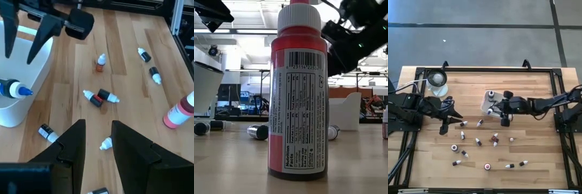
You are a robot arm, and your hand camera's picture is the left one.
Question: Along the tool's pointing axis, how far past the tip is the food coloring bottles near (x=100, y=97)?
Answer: ~0.274 meters.

